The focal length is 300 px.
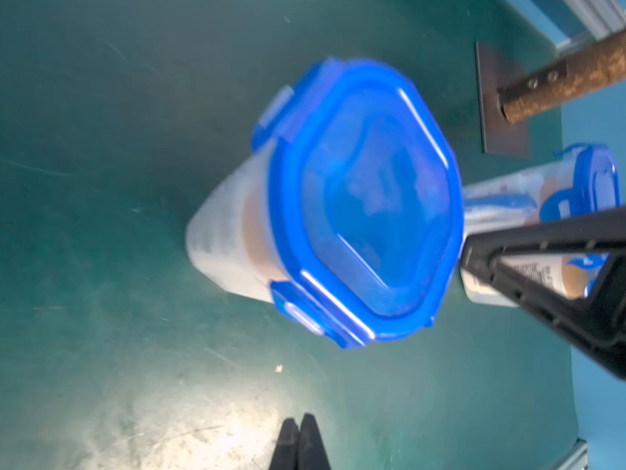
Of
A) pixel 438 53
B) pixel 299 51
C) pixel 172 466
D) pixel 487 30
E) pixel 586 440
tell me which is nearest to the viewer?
pixel 172 466

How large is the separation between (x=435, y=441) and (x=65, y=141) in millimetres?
420

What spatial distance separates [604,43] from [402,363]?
1.312 feet

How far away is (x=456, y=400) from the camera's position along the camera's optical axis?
364 mm

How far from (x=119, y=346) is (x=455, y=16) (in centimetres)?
48.7

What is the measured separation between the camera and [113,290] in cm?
17.2

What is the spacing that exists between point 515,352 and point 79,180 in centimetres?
55.3

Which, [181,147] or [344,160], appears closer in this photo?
[344,160]

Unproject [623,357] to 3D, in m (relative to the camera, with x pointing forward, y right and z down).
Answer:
(0.131, 0.129, 0.048)

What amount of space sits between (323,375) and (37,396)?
190 millimetres

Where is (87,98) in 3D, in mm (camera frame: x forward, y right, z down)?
(171, -131, -73)

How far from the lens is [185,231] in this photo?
0.196 metres

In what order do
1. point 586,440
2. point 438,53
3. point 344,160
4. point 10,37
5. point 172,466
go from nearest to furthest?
point 344,160 < point 10,37 < point 172,466 < point 438,53 < point 586,440

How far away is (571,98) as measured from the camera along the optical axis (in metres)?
0.403

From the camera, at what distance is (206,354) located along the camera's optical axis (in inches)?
7.87

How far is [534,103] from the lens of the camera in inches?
16.68

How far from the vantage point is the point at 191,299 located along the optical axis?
0.645ft

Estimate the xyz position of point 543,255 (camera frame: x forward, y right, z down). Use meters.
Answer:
(0.143, 0.105, 0.009)

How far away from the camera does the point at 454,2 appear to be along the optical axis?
15.68 inches

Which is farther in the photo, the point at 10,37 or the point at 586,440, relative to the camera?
the point at 586,440

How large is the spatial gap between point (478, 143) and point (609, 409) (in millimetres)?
524

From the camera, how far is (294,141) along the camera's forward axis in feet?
0.272

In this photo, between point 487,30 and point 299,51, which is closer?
point 299,51
